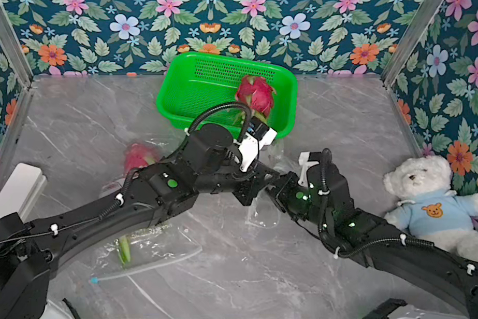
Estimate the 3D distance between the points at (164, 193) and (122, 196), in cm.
7.0
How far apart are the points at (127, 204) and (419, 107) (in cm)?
97.0
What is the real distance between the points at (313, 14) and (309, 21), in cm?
2.6
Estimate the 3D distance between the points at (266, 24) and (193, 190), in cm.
67.9
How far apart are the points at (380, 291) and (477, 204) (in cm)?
28.3
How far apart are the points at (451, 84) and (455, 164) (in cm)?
20.5
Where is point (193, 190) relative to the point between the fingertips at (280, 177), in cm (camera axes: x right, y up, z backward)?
-16.8, 0.1, 12.8
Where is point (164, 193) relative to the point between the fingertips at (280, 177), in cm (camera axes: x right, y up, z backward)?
-21.1, 0.3, 16.4
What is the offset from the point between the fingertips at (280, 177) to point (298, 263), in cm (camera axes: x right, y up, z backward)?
7.4, -21.9, -13.5
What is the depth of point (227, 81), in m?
1.188
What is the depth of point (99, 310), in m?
0.801
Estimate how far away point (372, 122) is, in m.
1.117
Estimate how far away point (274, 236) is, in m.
0.898
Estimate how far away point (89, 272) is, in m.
0.847
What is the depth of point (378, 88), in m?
1.210
